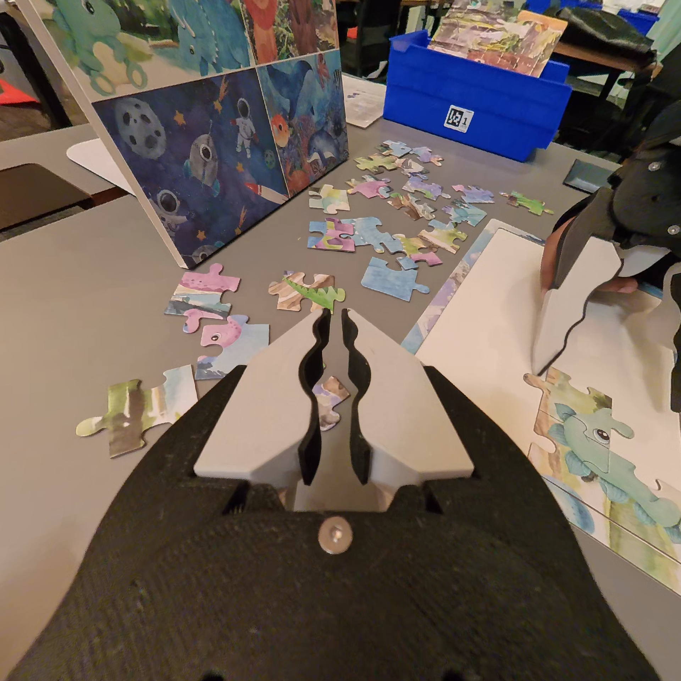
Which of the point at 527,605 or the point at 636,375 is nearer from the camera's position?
the point at 527,605

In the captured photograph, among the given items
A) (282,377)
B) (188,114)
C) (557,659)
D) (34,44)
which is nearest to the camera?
(557,659)

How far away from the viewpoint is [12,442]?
0.152 m

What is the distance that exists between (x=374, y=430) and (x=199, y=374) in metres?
0.153

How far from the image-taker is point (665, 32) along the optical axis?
3798 mm

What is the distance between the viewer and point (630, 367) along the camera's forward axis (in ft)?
0.785

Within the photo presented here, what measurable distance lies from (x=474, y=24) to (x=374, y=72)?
1.843 m

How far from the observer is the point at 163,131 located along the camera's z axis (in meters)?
0.197

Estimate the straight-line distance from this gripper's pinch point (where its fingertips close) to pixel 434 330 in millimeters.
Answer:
116

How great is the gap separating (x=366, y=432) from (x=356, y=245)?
0.825ft

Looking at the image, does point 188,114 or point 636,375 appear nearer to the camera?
point 188,114

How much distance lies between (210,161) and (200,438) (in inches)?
9.60

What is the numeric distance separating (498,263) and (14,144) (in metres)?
0.552

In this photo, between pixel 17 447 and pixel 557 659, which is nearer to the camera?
pixel 557 659

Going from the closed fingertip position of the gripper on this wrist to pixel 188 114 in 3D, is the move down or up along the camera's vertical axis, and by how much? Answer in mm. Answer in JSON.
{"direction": "up", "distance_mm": 151}

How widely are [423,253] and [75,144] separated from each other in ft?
1.403

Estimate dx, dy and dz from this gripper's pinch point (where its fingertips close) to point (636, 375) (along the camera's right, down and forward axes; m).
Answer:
(0.244, 0.043, 0.083)

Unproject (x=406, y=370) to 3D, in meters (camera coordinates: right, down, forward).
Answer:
(0.022, 0.010, 0.094)

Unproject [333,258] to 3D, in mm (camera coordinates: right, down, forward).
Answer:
(-7, -79, 277)

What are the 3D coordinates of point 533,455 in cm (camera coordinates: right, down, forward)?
(12.4, 7.4, 18.4)

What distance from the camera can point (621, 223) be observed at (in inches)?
7.39

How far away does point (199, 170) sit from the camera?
0.225 m

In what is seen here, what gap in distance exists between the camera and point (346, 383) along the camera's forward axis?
0.199 m

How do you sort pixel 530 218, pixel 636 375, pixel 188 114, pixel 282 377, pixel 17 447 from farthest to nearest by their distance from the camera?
pixel 530 218 → pixel 636 375 → pixel 188 114 → pixel 17 447 → pixel 282 377

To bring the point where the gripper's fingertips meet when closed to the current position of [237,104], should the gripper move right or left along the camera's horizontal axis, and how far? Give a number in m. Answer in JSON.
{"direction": "left", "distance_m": 0.087}

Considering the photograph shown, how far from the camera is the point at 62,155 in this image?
0.322 m

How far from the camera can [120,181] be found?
0.300 metres
